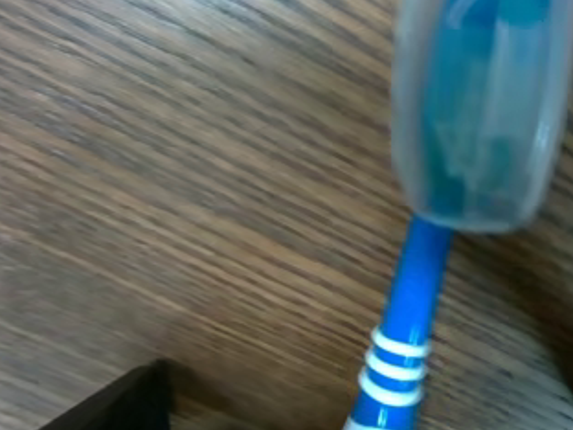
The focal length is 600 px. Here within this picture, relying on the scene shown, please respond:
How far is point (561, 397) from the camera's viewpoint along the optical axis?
0.09 metres

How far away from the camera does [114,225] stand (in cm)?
9.7

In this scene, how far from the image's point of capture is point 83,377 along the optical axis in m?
0.11

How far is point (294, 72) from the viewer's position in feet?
0.27

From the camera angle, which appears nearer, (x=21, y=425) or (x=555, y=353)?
(x=555, y=353)

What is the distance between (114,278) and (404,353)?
0.154ft

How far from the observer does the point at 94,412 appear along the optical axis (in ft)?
0.27

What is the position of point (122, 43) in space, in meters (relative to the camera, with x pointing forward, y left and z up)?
(0.087, 0.022, 0.024)

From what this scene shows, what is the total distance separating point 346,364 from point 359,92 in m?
0.04

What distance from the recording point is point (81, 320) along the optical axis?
104 millimetres

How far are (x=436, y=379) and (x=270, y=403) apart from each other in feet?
0.09

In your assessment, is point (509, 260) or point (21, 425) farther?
point (21, 425)

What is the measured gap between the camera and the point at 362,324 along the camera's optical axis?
0.311 feet

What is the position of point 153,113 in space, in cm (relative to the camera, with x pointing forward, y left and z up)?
(8.9, 1.9, 1.5)

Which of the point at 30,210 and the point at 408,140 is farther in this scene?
the point at 30,210

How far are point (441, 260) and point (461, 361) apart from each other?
2.1 centimetres

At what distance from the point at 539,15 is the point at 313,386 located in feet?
0.22

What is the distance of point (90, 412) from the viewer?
0.270 ft

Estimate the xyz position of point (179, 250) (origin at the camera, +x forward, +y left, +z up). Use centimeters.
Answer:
(9.6, 1.6, -0.5)

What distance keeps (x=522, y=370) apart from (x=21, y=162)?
0.08 metres

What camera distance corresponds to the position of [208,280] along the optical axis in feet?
0.32
